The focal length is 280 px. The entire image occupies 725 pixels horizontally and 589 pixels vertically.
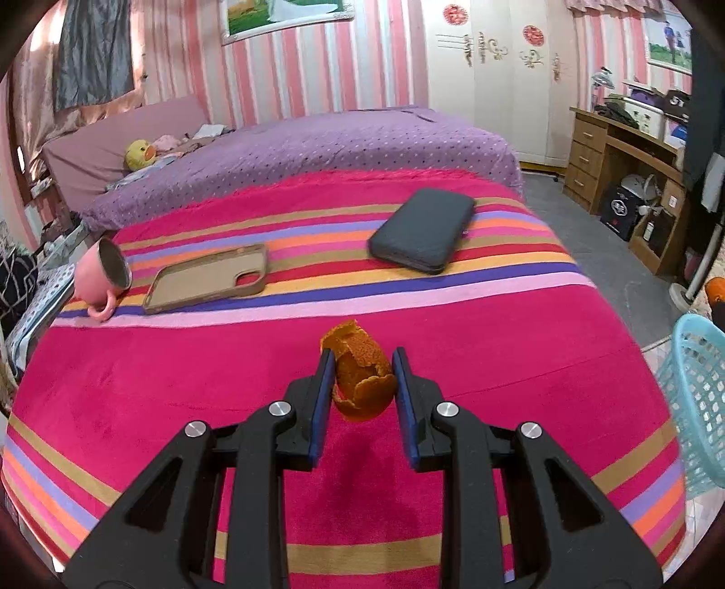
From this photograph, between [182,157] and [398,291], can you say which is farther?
[182,157]

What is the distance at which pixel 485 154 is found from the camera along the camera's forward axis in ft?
2.805

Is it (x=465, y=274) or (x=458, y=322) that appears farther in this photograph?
(x=465, y=274)

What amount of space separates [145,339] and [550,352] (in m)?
0.348

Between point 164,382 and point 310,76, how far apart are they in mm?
2936

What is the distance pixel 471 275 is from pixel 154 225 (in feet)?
1.584

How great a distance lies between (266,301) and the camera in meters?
0.237

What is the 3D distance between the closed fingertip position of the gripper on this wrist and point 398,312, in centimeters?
9.0

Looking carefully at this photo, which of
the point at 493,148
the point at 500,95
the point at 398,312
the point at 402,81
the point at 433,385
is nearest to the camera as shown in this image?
the point at 433,385

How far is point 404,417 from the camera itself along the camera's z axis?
80mm

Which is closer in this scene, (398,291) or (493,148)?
(398,291)

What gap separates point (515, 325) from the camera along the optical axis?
19.0 centimetres

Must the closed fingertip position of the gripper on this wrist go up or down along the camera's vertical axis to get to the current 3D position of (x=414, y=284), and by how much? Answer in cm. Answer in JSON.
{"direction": "up", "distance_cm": 3.8}

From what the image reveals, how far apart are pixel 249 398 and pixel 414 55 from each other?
9.979ft

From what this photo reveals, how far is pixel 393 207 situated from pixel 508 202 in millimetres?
167

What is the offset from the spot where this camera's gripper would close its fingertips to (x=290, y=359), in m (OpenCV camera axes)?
(-0.050, 0.015, 0.057)

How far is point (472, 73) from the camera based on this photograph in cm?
164.7

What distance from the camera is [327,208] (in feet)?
1.134

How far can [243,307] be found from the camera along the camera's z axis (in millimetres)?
233

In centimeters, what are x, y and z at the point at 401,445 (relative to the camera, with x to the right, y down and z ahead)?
(2.2, 8.6, 13.6)

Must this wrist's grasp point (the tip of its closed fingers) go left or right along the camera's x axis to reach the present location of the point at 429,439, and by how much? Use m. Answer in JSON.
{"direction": "right", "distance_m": 0.019}

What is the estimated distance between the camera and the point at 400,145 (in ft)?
2.843

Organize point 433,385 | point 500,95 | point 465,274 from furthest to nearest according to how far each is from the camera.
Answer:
point 500,95 → point 465,274 → point 433,385

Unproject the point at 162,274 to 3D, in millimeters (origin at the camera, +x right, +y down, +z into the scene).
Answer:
(-245, -17, 281)

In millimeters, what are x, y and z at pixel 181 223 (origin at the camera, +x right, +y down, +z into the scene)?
(-283, -102, 366)

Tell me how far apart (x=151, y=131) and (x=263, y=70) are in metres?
1.283

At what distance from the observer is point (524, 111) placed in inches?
71.10
